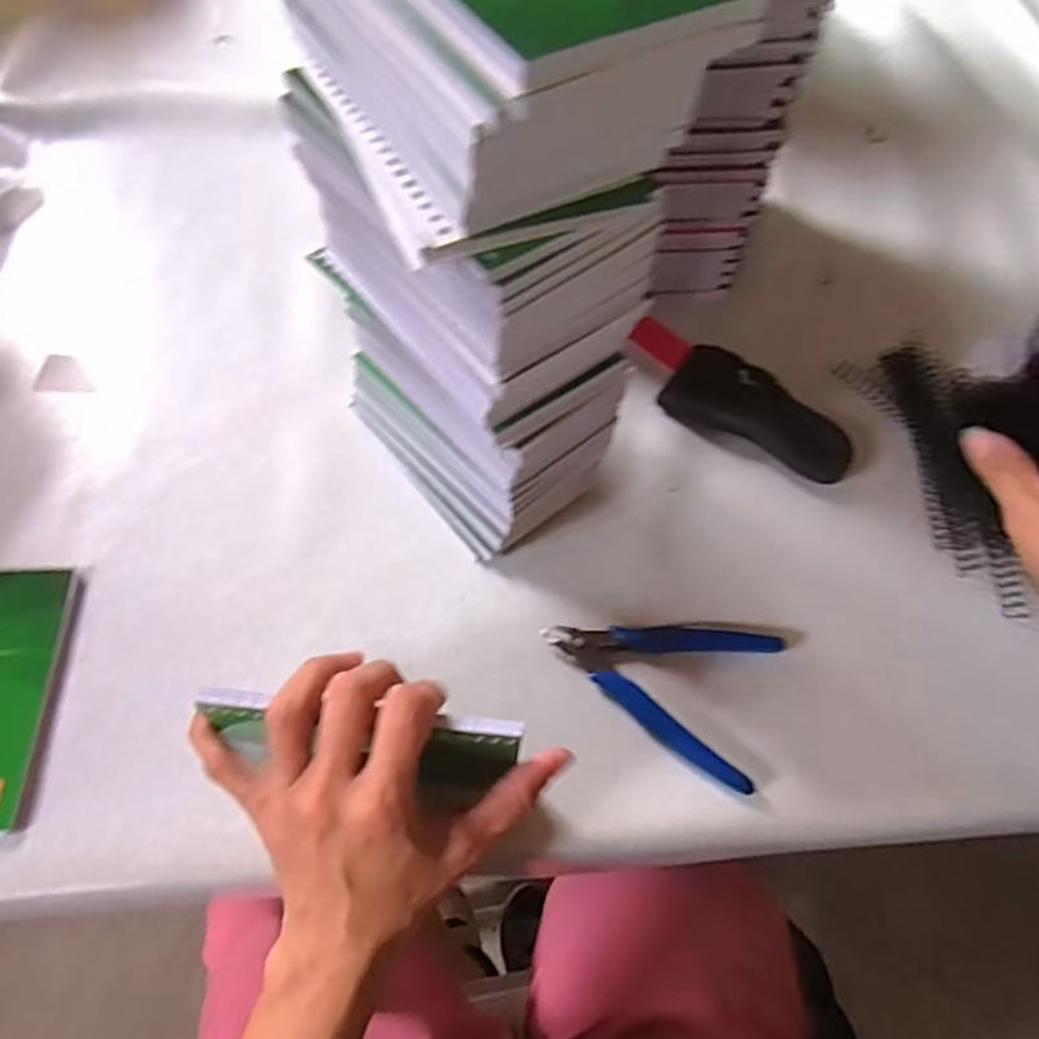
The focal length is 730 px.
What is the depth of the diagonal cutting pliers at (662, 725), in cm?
38.0
